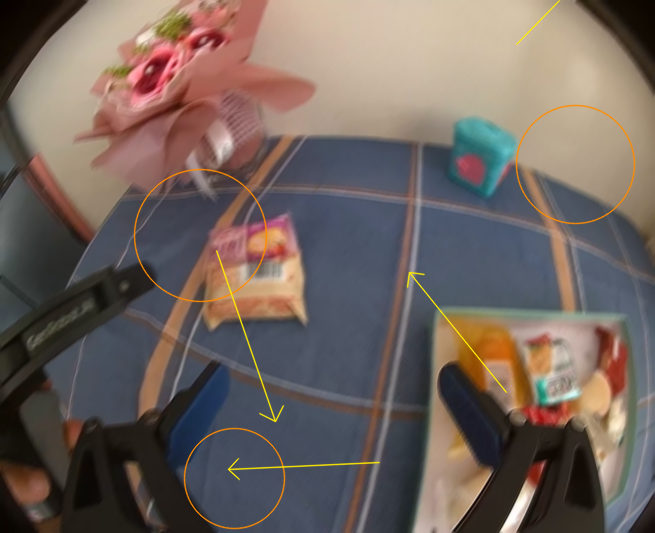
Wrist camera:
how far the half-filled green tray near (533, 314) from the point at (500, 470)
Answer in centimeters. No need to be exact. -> 19 cm
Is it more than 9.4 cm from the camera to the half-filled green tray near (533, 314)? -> Yep
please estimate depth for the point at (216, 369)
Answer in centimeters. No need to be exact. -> 9 cm
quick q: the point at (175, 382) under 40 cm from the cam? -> Yep
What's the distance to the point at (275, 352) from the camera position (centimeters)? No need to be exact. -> 21 cm
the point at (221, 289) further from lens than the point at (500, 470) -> Yep
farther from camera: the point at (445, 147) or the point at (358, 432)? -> The point at (445, 147)
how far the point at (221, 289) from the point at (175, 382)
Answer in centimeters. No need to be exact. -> 11 cm
